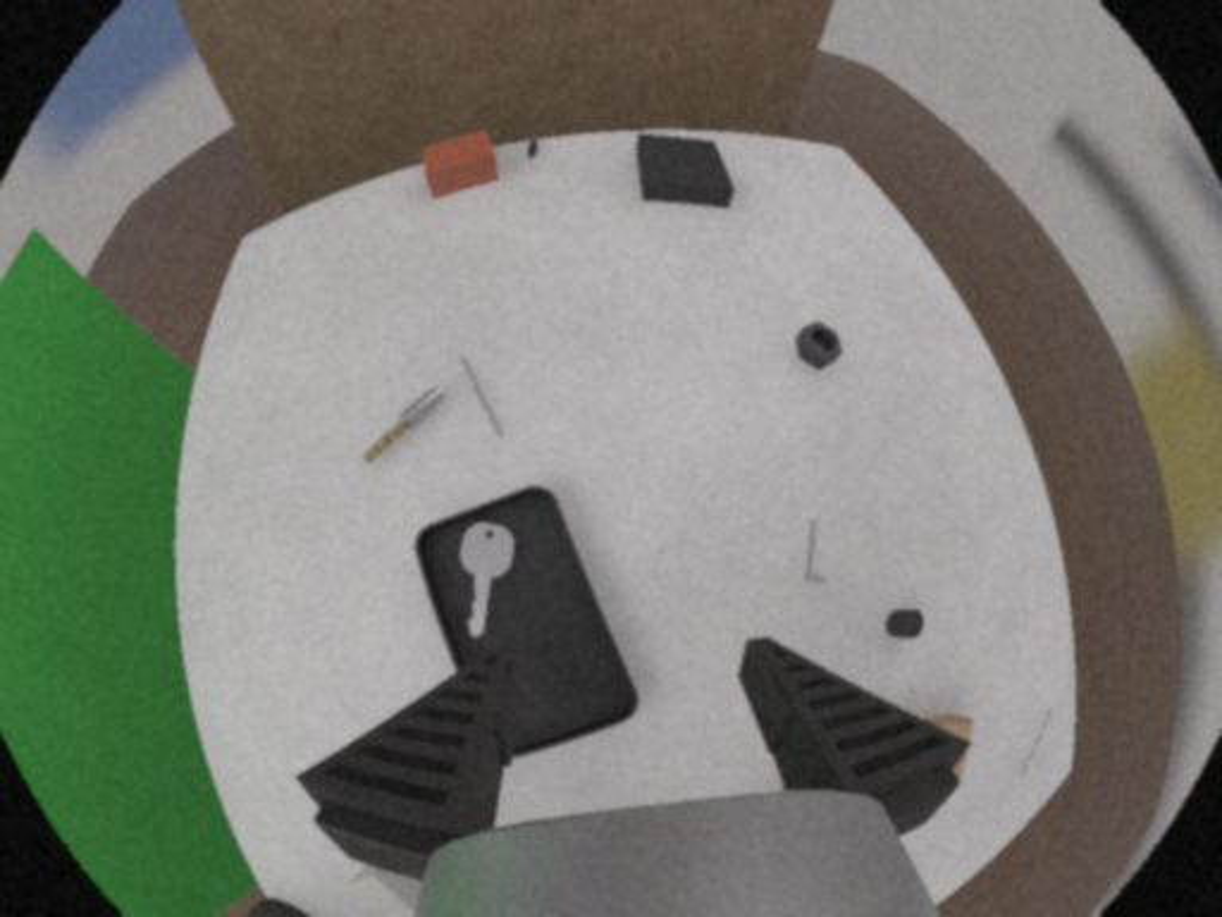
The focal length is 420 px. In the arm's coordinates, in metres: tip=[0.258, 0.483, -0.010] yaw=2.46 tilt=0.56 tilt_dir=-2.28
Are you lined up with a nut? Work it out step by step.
Nut: pixel (822, 340)
Where the gripper would land: (616, 634)
Error right in the picture ≈ 0.132 m
Error up in the picture ≈ 0.165 m
Picture right, in the arm's axes = (cos(yaw), sin(yaw)) = (cos(2.46), sin(2.46)) = (-0.777, 0.630)
Picture up, in the arm's axes = (-sin(yaw), cos(yaw)) = (-0.630, -0.777)
Move = error right × picture right + error up × picture up = 0.132 × (-0.777, 0.630) + 0.165 × (-0.630, -0.777) = (-0.207, -0.045) m
Goal = tip + move = (0.258, 0.483) + (-0.207, -0.045) = (0.051, 0.438) m
Length of the move = √((-0.207)² + (-0.045)²) = 0.212 m
Lined up (within 0.02 m)? 0.212 ≥ 0.02, so no
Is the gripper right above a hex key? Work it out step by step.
Hex key: pixel (810, 557)
Where the gripper would land: (616, 634)
Error right in the picture ≈ 0.099 m
Error up in the picture ≈ 0.033 m
Picture right, in the arm's axes = (cos(yaw), sin(yaw)) = (cos(2.46), sin(2.46)) = (-0.777, 0.630)
Picture up, in the arm's axes = (-sin(yaw), cos(yaw)) = (-0.630, -0.777)
Move = error right × picture right + error up × picture up = 0.099 × (-0.777, 0.630) + 0.033 × (-0.630, -0.777) = (-0.098, 0.037) m
Goal = tip + move = (0.258, 0.483) + (-0.098, 0.037) = (0.160, 0.520) m
Length of the move = √((-0.098)² + 0.037²) = 0.105 m
Lined up (within 0.02 m)? 0.105 ≥ 0.02, so no
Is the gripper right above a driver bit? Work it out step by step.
Driver bit: pixel (483, 397)
Where the gripper would land: (616, 634)
Error right in the picture ≈ -0.070 m
Error up in the picture ≈ 0.118 m
Picture right, in the arm's axes = (cos(yaw), sin(yaw)) = (cos(2.46), sin(2.46)) = (-0.777, 0.630)
Picture up, in the arm's axes = (-sin(yaw), cos(yaw)) = (-0.630, -0.777)
Move = error right × picture right + error up × picture up = -0.070 × (-0.777, 0.630) + 0.118 × (-0.630, -0.777) = (-0.020, -0.136) m
Goal = tip + move = (0.258, 0.483) + (-0.020, -0.136) = (0.238, 0.347) m
Length of the move = √((-0.020)² + (-0.136)²) = 0.137 m
Lined up (within 0.02 m)? 0.137 ≥ 0.02, so no
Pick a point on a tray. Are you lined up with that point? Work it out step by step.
Tray: pixel (533, 617)
Where the gripper would land: (616, 634)
Error right in the picture ≈ -0.038 m
Error up in the picture ≈ 0.008 m
Picture right, in the arm's axes = (cos(yaw), sin(yaw)) = (cos(2.46), sin(2.46)) = (-0.777, 0.630)
Picture up, in the arm's axes = (-sin(yaw), cos(yaw)) = (-0.630, -0.777)
Move = error right × picture right + error up × picture up = -0.038 × (-0.777, 0.630) + 0.008 × (-0.630, -0.777) = (0.024, -0.030) m
Goal = tip + move = (0.258, 0.483) + (0.024, -0.030) = (0.282, 0.453) m
Length of the move = √(0.024² + (-0.030)²) = 0.038 m
Lined up (within 0.02 m)? 0.038 ≥ 0.02, so no
